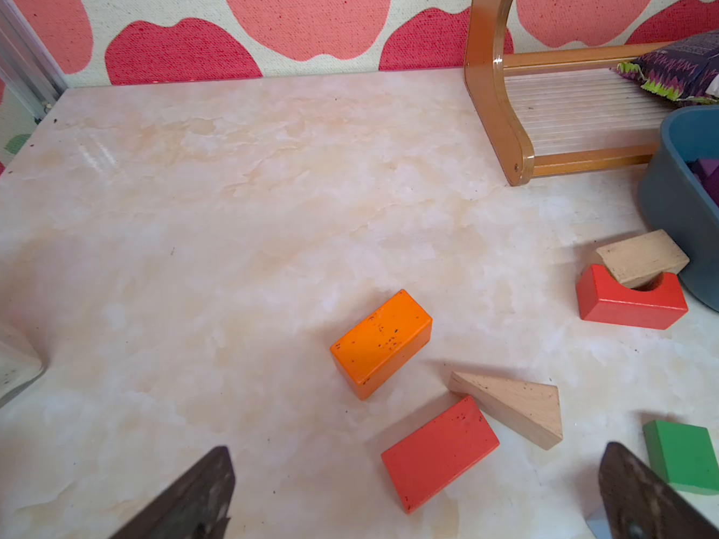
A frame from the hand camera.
Q1. need to line the fingers up with the red block at pixel (438, 450), which way, left or right? Tell me briefly.
A1. From what I can see, right.

Q2. Quick check: fingertips to the wooden rack at pixel (485, 79), along the approach axis, how far, in centimeters? Roughly is fine. Tell me briefly.
A2. 34 centimeters along the approach axis.

Q3. up or down in the cam view to aim at the wooden rack at pixel (485, 79)
Tell me briefly.
A3. Needs to go up.

Q4. Along the line the hand is pointing, how far ahead of the fingertips does the red block at pixel (438, 450) lie, in centimeters? Roughly is fine. Tell me briefly.
A4. 7 centimeters forward.

Q5. My fingers vs the wooden rack at pixel (485, 79): how far apart, left to right, in centimeters? Roughly is fine. Tell me briefly.
A5. 7 centimeters to the right, approximately.

